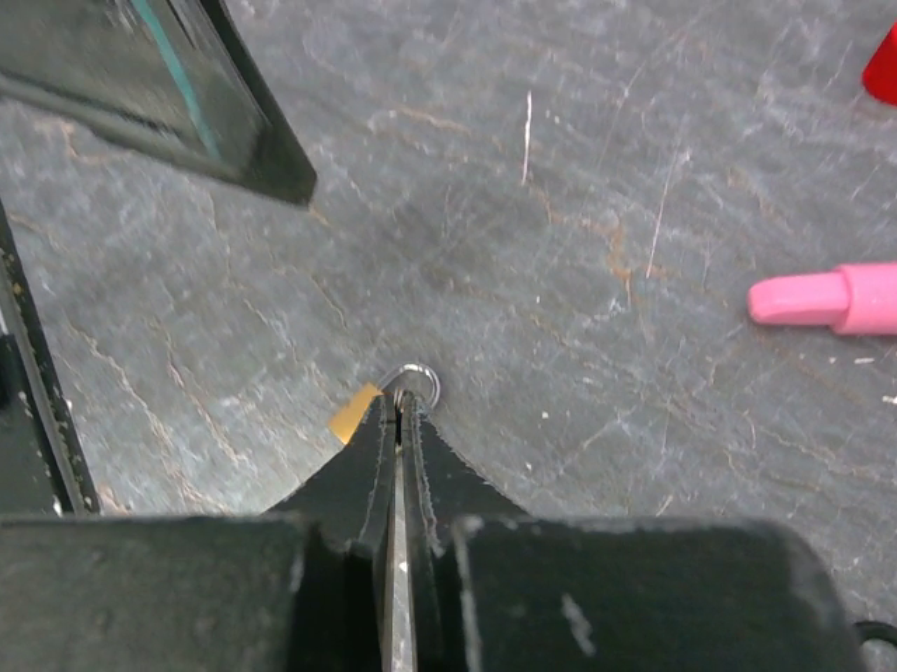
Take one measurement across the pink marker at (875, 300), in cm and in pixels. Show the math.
Real size ≈ 3.0 cm
Edges: (875, 265), (875, 333)
Size in pixels = 333 − 265 = 68 px
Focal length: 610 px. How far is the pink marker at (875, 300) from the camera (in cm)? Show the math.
Distance = focal length × real size / size in pixels = 610 × 3.0 / 68 = 26.9 cm
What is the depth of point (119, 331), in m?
0.359
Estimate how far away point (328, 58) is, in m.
0.421
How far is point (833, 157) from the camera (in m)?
0.321
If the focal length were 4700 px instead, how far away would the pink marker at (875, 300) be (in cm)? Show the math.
Distance = focal length × real size / size in pixels = 4700 × 3.0 / 68 = 207.4 cm
